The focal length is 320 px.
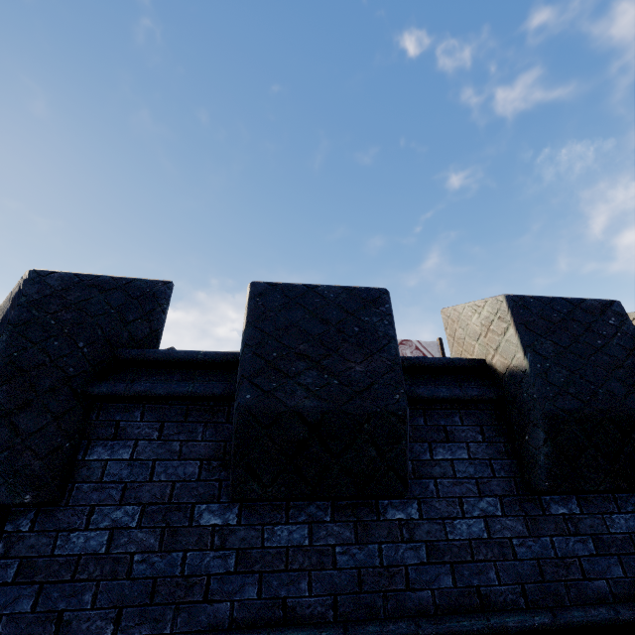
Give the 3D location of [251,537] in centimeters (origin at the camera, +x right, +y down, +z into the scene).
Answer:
(-51, 170, 245)

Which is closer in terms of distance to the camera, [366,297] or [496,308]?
[366,297]

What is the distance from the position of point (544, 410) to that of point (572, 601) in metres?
1.46

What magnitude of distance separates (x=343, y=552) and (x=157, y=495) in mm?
1528

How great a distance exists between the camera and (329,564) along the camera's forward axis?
243cm

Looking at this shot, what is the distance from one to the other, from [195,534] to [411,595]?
5.55 feet

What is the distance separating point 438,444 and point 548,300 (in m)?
1.87

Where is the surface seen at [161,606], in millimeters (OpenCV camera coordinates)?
(-1083, 2005, 2201)

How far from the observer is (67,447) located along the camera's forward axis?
2535 millimetres

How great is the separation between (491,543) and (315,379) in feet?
6.55

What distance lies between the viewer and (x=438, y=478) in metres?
2.81

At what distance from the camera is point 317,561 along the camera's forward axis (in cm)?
243

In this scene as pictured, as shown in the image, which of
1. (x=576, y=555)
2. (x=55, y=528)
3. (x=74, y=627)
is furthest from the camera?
(x=576, y=555)

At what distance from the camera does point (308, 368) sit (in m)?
2.60

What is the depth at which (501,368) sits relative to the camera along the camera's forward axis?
3.21 metres

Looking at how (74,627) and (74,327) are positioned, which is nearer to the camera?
(74,627)

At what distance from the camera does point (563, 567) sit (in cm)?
260

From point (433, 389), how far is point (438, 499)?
3.12 ft

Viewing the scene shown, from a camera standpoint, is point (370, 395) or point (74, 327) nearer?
point (370, 395)

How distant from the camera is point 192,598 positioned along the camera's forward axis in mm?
2240

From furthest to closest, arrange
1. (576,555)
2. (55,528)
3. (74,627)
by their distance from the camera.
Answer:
(576,555) > (55,528) > (74,627)

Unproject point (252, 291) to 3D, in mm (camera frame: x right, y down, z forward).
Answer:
(-593, -240, 2896)

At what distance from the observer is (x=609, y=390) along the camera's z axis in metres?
2.84
